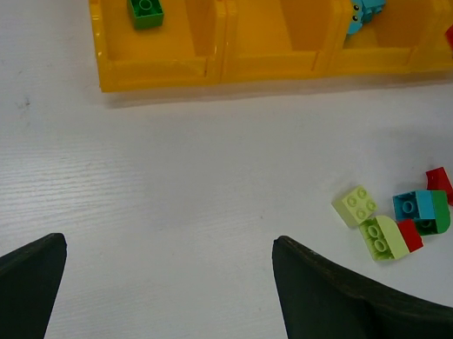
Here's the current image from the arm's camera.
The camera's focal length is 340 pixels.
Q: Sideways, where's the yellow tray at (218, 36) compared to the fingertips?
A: Right: 4.1 centimeters
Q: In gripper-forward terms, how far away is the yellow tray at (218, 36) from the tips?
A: 23.6 centimeters
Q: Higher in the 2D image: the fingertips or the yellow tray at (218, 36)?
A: The yellow tray at (218, 36)
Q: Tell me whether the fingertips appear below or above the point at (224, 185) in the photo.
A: Below
